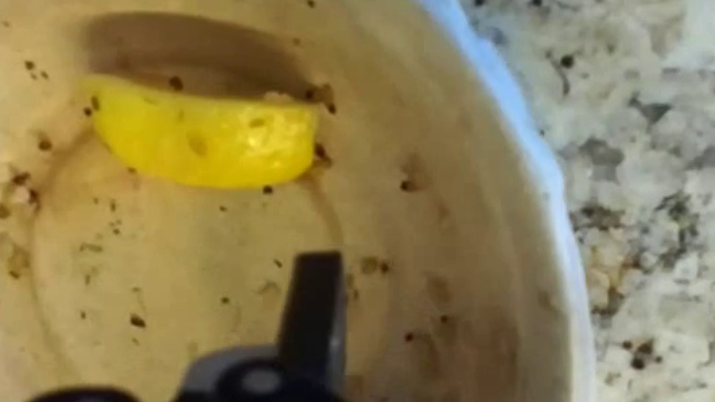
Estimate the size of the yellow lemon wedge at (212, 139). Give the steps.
Real size ≈ 5.3 cm
Edges: (91, 122), (314, 154)
Apparent size = √((314 - 91)² + (154 - 122)²) = 225 px
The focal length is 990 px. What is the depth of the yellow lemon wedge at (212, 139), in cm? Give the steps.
Depth = focal length × real size / apparent size = 990 × 5.3 / 225 = 23.3 cm
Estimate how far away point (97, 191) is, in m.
0.249
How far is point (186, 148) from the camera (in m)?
0.220
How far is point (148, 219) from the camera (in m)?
0.248
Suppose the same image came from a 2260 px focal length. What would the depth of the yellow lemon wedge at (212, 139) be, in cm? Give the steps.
Depth = focal length × real size / apparent size = 2260 × 5.3 / 225 = 53.2 cm
